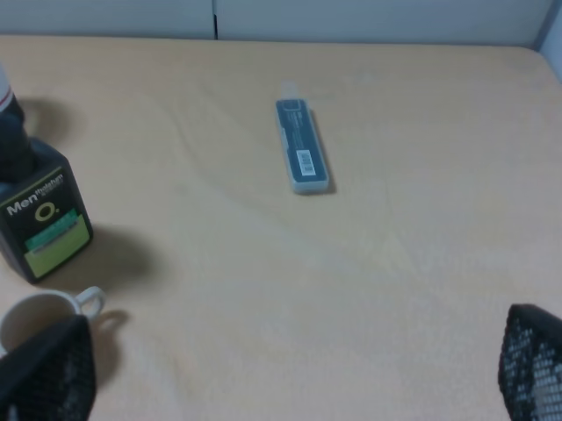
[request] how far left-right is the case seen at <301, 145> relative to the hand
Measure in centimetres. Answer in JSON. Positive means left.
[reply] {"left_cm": -2.8}
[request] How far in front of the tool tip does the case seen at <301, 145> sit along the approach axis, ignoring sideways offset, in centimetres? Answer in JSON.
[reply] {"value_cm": 40.5}
